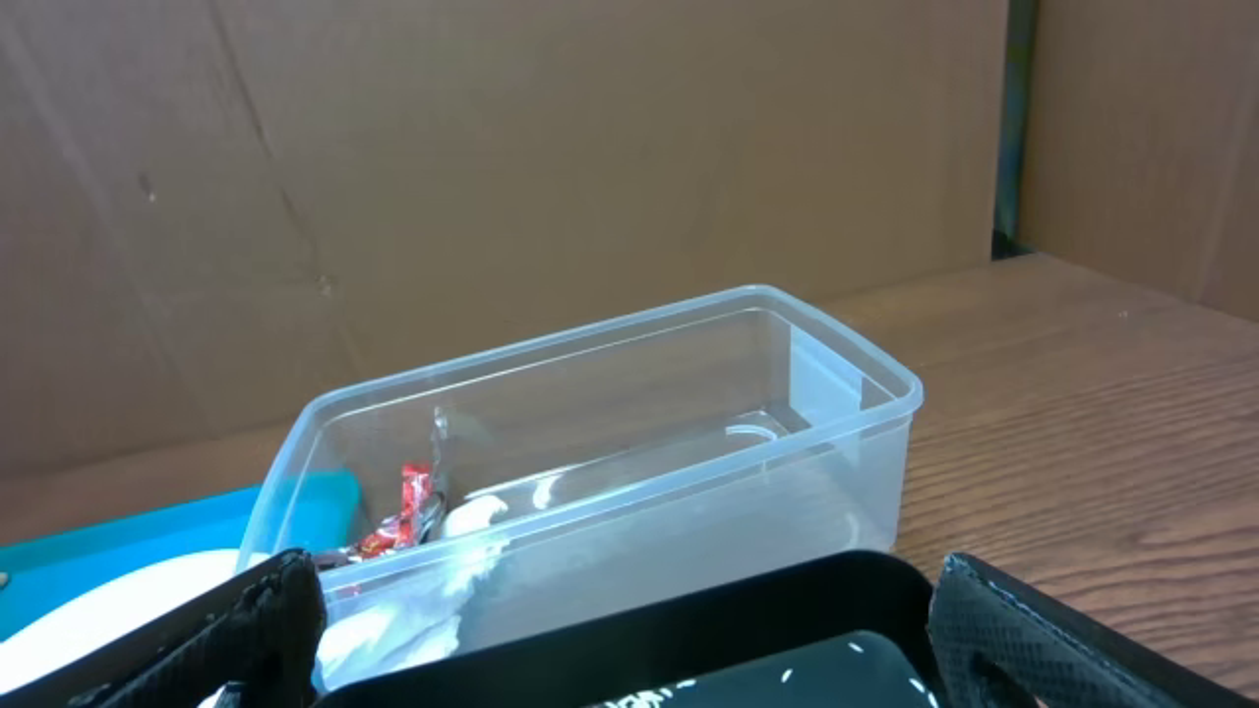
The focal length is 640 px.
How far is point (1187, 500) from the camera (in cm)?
33.4
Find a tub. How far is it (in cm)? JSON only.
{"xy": [591, 431], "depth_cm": 45.6}
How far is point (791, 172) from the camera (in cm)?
60.0
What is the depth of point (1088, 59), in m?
0.559
